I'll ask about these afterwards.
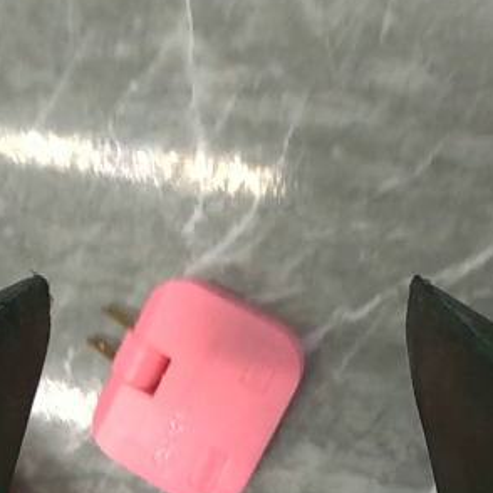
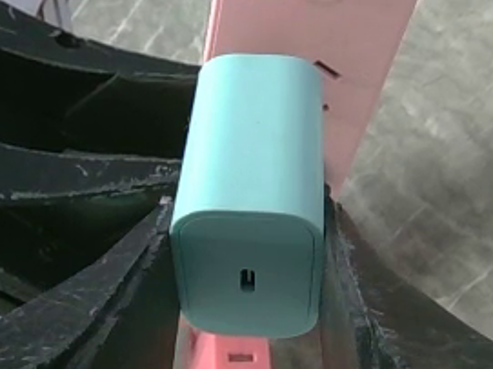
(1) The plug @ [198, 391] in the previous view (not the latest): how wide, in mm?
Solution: 58
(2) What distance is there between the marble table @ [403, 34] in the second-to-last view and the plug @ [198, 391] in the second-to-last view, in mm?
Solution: 135
